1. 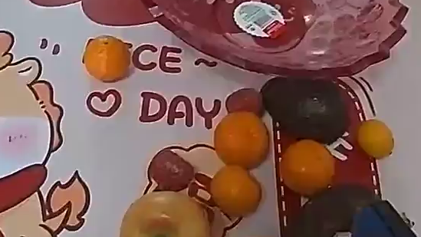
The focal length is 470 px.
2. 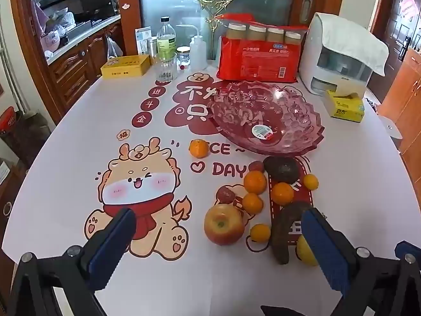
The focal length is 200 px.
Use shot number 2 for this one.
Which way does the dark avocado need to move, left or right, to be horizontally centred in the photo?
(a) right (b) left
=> b
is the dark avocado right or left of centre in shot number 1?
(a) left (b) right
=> b
